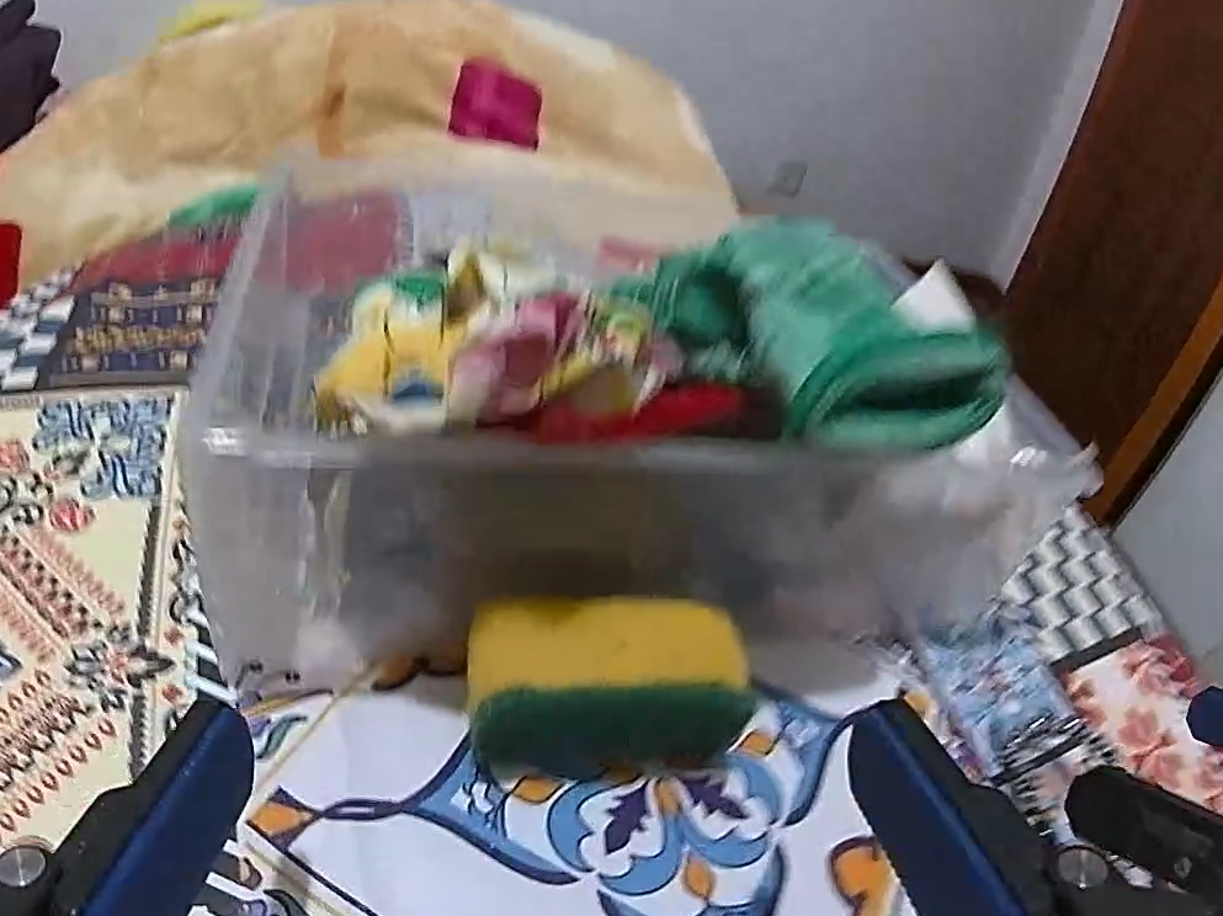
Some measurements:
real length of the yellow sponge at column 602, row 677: 61 mm
